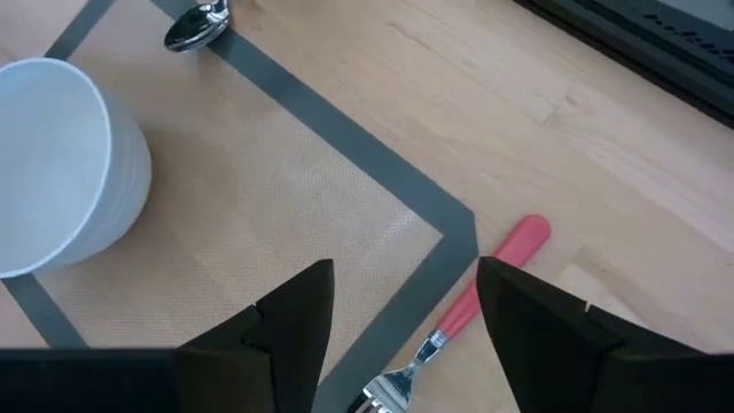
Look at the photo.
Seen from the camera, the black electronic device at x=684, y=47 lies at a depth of 22.6 cm.
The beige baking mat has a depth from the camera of 28.8 cm.
